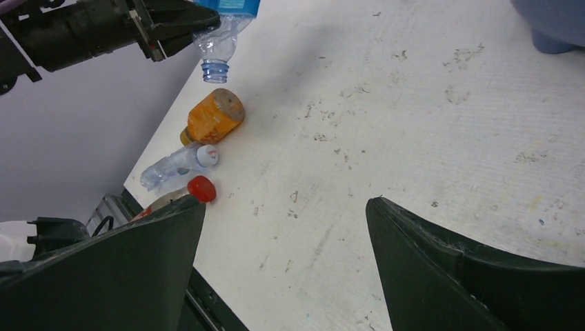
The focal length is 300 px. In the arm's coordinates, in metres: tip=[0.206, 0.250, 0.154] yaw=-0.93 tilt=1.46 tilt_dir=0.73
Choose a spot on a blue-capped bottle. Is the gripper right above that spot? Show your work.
Blue-capped bottle: at (216, 41)
Going straight down, the gripper lands at: (394, 263)
Offset right in the image ≈ -0.125 m
Offset up in the image ≈ 0.255 m
Image right, in the arm's axes = (cos(yaw), sin(yaw)) = (cos(-0.93), sin(-0.93)) = (0.598, -0.802)
Image up, in the arm's axes = (-sin(yaw), cos(yaw)) = (0.802, 0.598)
Move = offset right × image right + offset up × image up = -0.125 × (0.598, -0.802) + 0.255 × (0.802, 0.598) = (0.130, 0.253) m
Goal = tip + move = (0.206, 0.250) + (0.130, 0.253) = (0.336, 0.503) m
Distance to move = √(0.130² + 0.253²) = 0.284 m
Lined up (within 0.02 m)? 0.284 ≥ 0.02, so no
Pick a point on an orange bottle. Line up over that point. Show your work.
Orange bottle: at (218, 114)
Going straight down, the gripper lands at: (394, 263)
Offset right in the image ≈ -0.207 m
Offset up in the image ≈ 0.239 m
Image right, in the arm's axes = (cos(yaw), sin(yaw)) = (cos(-0.93), sin(-0.93)) = (0.598, -0.802)
Image up, in the arm's axes = (-sin(yaw), cos(yaw)) = (0.802, 0.598)
Move = offset right × image right + offset up × image up = -0.207 × (0.598, -0.802) + 0.239 × (0.802, 0.598) = (0.068, 0.309) m
Goal = tip + move = (0.206, 0.250) + (0.068, 0.309) = (0.274, 0.559) m
Distance to move = √(0.068² + 0.309²) = 0.316 m
Lined up before moving (within 0.02 m)? 0.316 ≥ 0.02, so no
